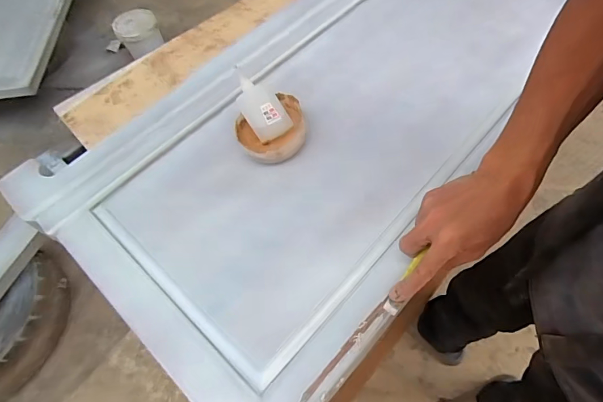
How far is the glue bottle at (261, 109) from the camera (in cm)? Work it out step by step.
Edges: (236, 65), (278, 137)
True size ≈ 11.5 cm
Size in pixels = √((278 − 236)² + (137 − 65)²) = 83 px
Focal length ≈ 400 px
Depth = focal length × true size / size in pixels = 400 × 11.5 / 83 = 55.4 cm
